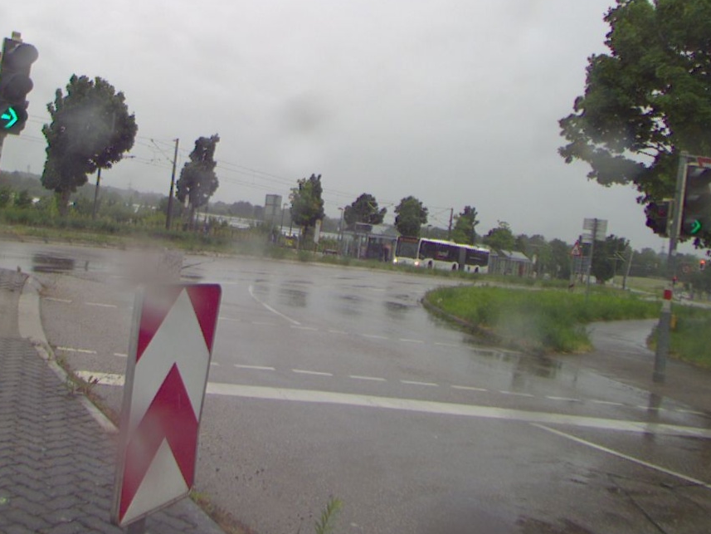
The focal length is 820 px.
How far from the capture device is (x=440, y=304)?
22670mm

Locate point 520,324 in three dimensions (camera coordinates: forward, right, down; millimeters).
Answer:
(19135, 3544, 1184)

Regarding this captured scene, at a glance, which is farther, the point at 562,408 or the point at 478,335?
the point at 478,335

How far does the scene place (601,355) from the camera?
17.7m

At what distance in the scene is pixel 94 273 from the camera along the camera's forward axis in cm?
1736

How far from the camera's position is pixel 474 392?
1025 cm

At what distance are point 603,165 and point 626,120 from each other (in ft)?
6.17

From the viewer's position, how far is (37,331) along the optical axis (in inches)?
352

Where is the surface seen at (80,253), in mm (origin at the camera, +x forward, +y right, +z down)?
(22450, -7807, -334)

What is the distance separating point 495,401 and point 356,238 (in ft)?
228

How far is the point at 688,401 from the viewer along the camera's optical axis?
1303 cm

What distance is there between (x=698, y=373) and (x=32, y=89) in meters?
13.6

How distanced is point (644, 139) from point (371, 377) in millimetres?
14387

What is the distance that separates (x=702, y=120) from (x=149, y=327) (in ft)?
40.9

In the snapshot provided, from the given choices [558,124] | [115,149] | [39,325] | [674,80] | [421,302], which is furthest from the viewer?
[115,149]

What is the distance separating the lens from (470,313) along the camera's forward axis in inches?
776

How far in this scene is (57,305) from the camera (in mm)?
11624

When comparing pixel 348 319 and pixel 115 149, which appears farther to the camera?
pixel 115 149

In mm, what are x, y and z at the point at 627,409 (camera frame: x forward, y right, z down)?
(11087, 3315, 1690)

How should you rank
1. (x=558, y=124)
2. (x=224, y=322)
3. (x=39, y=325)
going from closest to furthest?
1. (x=39, y=325)
2. (x=224, y=322)
3. (x=558, y=124)

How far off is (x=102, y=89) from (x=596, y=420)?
1752 inches

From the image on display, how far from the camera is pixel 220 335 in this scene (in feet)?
37.4

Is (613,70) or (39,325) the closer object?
(39,325)
